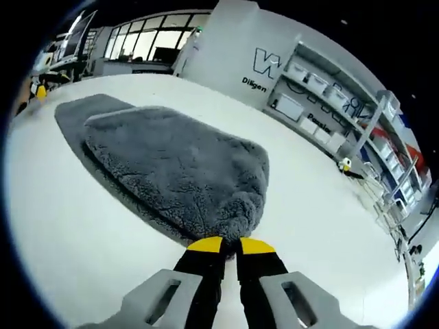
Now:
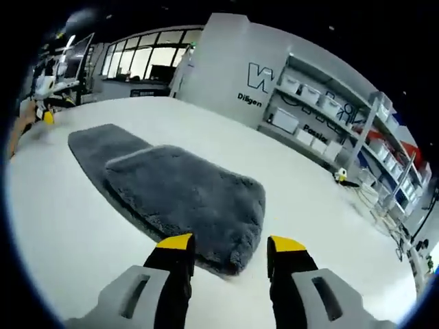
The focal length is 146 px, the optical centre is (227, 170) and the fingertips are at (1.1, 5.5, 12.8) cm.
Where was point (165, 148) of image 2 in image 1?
[157, 109]
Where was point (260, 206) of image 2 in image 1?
[263, 173]
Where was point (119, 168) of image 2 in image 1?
[98, 125]
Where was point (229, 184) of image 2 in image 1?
[226, 146]
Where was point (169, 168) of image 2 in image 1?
[157, 128]
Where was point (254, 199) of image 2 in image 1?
[256, 164]
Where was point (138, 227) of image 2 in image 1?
[111, 191]
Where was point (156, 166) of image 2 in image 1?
[142, 125]
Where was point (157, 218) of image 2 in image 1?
[132, 178]
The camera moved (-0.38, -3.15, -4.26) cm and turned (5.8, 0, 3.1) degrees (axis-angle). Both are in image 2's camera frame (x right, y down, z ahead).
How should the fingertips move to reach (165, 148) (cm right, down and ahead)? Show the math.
In image 1: (157, 109)
Lens distortion: too large to triangulate
Depth by eye ≈ 25.9 cm
Right of the camera ≈ -11.8 cm
Down from the camera ≈ -4.3 cm
From the fingertips = (right, down, depth) - fingertips = (-11.8, -4.3, 25.9) - (1.1, 5.5, 12.8) = (-12.9, -9.8, 13.1) cm
Would the fingertips close on that exact spot? no
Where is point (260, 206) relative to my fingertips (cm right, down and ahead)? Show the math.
In image 1: (263, 173)
Lens distortion: too large to triangulate
Depth by eye ≈ 21.2 cm
Right of the camera ≈ 5.0 cm
Down from the camera ≈ 5.5 cm
From the fingertips = (right, down, depth) - fingertips = (5.0, 5.5, 21.2) - (1.1, 5.5, 12.8) = (3.9, 0.0, 8.4) cm
Would the fingertips close on that exact spot? no
